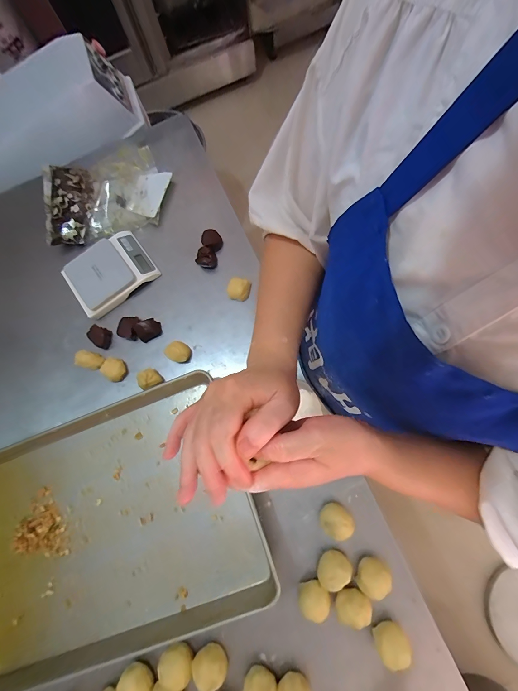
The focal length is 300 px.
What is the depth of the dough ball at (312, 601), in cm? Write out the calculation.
Endpoints: (314, 579), (314, 623)
Real span ≈ 7.4 cm
Apparent span = 623 - 579 = 44 px
Depth = focal length · real span / apparent span = 300 · 7.4 / 44 = 50.5 cm
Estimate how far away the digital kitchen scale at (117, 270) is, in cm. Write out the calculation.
Endpoints: (75, 297), (143, 248)
Real span ≈ 19.4 cm
Apparent span = √((143 - 75)² + (297 - 248)²) = 84 px
Depth = focal length · real span / apparent span = 300 · 19.4 / 84 = 69.3 cm
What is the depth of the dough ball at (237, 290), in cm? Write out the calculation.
Endpoints: (226, 289), (251, 289)
Real span ≈ 5.4 cm
Apparent span = 251 - 226 = 25 px
Depth = focal length · real span / apparent span = 300 · 5.4 / 25 = 64.8 cm
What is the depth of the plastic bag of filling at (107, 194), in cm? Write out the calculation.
Endpoints: (44, 212), (172, 174)
Real span ≈ 32.9 cm
Apparent span = √((172 - 44)² + (212 - 174)²) = 134 px
Depth = focal length · real span / apparent span = 300 · 32.9 / 134 = 73.7 cm
